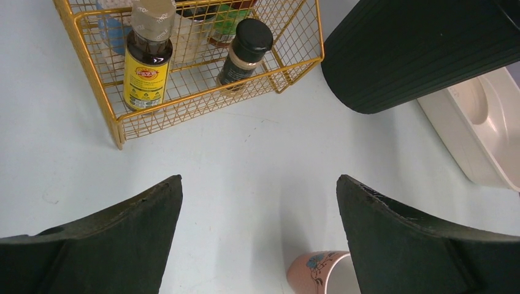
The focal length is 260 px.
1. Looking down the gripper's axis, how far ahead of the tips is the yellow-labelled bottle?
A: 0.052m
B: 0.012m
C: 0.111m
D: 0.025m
C
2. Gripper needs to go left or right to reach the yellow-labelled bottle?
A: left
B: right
A
